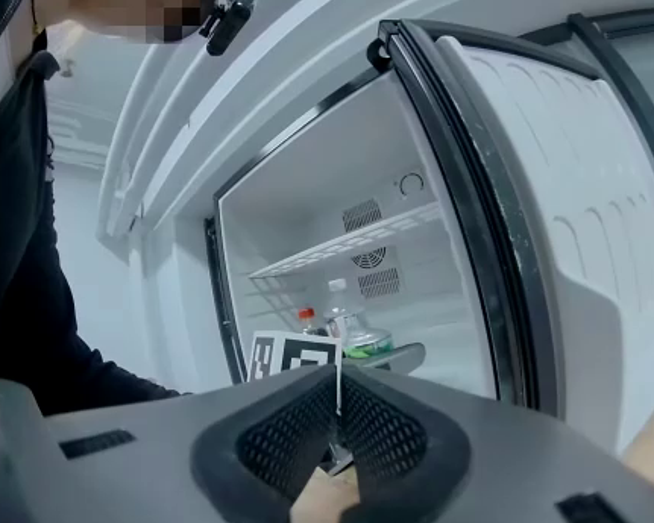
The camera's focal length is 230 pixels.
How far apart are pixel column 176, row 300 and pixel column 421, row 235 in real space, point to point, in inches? 69 inches
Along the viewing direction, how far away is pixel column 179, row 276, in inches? 60 inches
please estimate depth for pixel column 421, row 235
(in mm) 390 millimetres
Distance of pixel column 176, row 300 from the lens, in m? 1.53 metres
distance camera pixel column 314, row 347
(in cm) 21 centimetres
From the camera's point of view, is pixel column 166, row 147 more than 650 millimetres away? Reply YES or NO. YES
